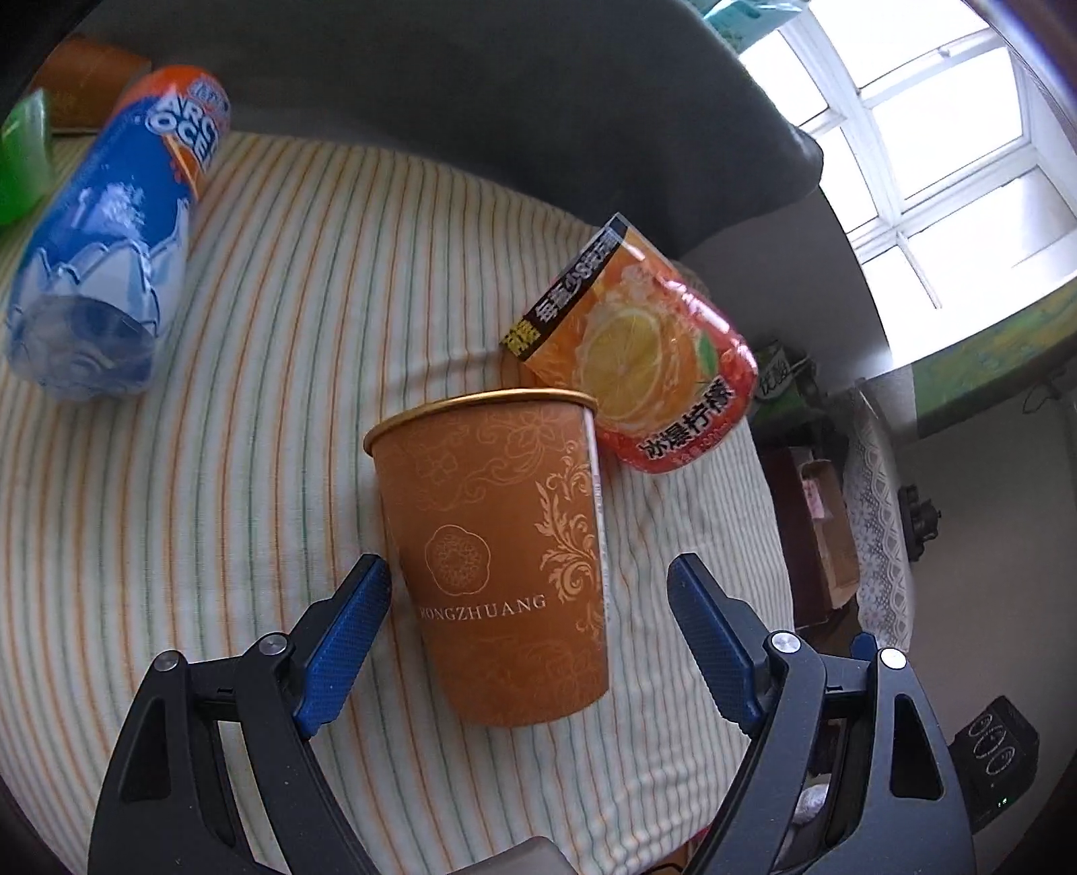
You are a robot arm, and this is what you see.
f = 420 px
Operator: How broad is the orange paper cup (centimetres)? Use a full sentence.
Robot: The orange paper cup measures 5.5 centimetres across.
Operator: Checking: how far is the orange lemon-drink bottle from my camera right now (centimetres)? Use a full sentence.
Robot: The range from the camera to the orange lemon-drink bottle is 16.1 centimetres.
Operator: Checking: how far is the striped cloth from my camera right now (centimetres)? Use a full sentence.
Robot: Measured from the camera, the striped cloth is 12.5 centimetres away.
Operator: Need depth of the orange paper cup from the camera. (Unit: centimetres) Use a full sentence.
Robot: Judging by eye, the orange paper cup is 9.5 centimetres from the camera.
